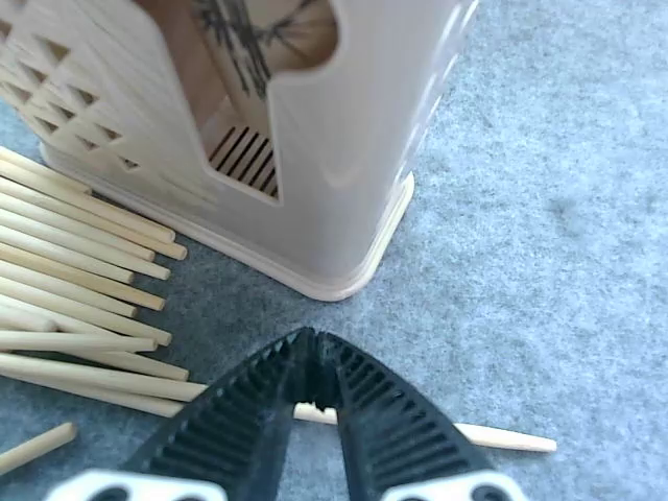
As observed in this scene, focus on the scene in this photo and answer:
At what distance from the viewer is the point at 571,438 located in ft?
0.525

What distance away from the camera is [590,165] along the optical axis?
20.8 cm

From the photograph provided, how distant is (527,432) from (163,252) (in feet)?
0.467

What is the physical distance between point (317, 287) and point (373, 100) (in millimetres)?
100

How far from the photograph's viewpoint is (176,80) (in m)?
0.096

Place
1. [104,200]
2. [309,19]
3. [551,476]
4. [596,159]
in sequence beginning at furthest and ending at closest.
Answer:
1. [596,159]
2. [104,200]
3. [551,476]
4. [309,19]

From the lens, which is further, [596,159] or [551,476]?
[596,159]

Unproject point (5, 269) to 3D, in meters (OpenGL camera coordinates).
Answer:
(-0.117, -0.006, -0.162)

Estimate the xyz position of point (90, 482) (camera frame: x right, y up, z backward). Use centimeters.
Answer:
(-3.7, -3.4, -6.9)

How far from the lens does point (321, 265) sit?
15.5 cm

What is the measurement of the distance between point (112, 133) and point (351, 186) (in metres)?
0.079

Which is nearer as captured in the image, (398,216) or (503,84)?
(398,216)

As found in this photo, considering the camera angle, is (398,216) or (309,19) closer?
(309,19)

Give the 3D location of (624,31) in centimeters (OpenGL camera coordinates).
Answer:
(14.6, 11.5, -24.7)

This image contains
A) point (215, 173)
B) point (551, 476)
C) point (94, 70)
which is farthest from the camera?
point (551, 476)

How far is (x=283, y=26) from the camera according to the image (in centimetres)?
7.5

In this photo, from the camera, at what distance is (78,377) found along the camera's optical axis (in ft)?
0.495

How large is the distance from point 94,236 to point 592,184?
20.1 centimetres

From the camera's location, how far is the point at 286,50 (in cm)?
7.9

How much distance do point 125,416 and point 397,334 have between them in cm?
9.4

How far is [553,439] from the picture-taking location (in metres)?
0.159

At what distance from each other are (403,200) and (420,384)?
0.072 meters

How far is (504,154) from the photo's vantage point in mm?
206
